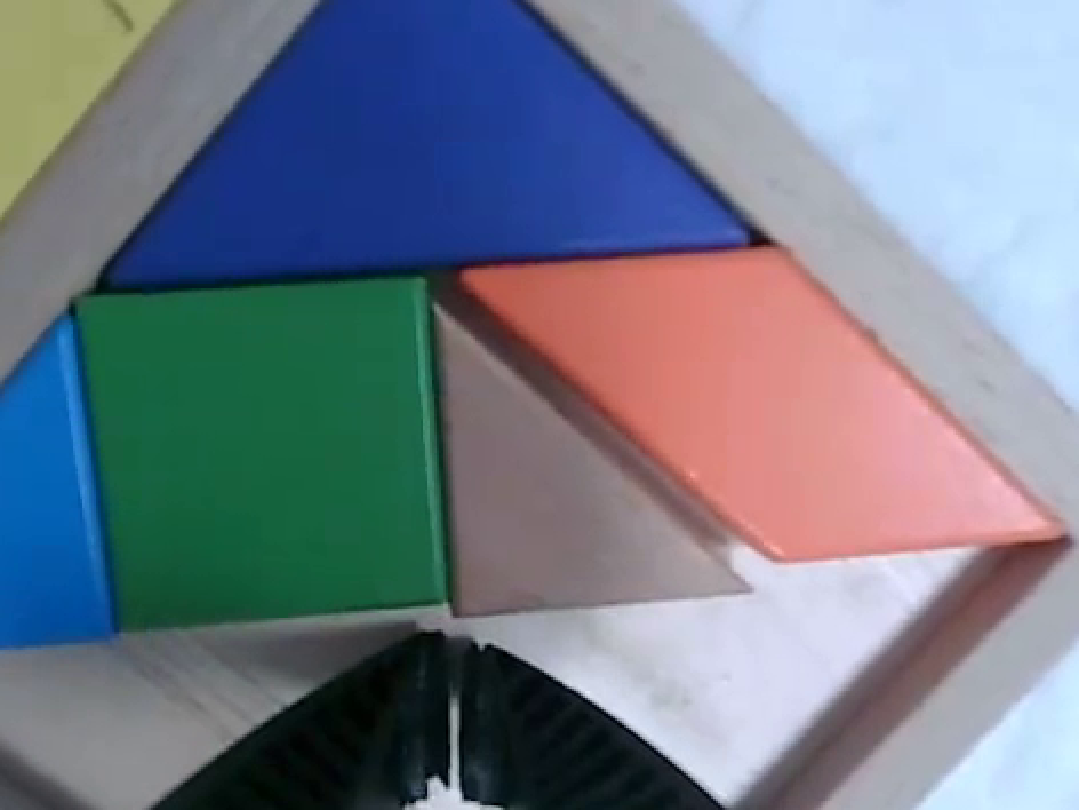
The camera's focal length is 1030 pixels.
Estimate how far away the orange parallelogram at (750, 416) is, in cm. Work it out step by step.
Actual size: about 2.6 cm
Endpoints: (686, 490), (843, 311)
Size in pixels = sqrt((843 - 686)^2 + (490 - 311)^2) = 238 px
Depth = focal length * actual size / size in pixels = 1030 * 2.6 / 238 = 11.3 cm
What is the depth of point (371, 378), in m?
0.109
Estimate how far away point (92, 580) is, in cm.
11.0
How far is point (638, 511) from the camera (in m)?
0.114
